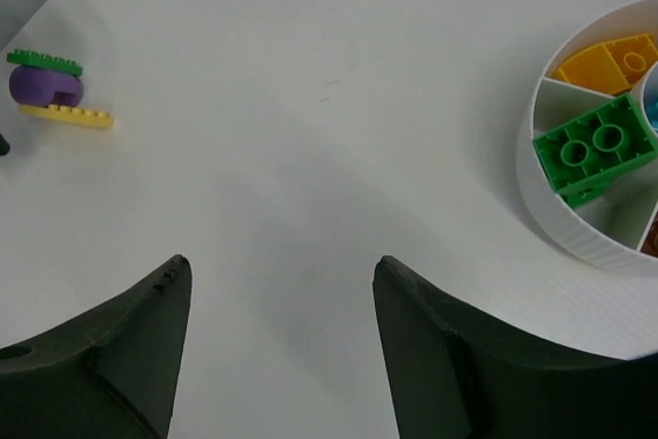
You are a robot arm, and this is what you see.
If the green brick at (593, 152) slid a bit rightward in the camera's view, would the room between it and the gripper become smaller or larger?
larger
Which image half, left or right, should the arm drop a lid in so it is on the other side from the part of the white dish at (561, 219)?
left
